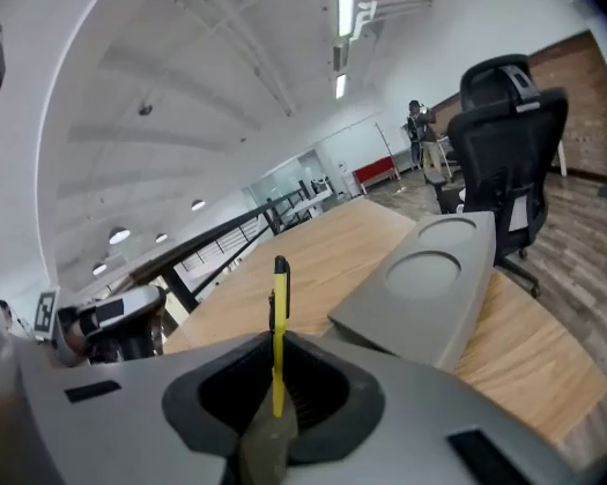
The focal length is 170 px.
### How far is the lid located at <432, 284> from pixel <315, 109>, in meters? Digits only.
6.31

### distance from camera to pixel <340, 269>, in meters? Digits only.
0.41

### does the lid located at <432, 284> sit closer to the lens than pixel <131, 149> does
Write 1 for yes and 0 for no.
1

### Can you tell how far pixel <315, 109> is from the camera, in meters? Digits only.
4.81

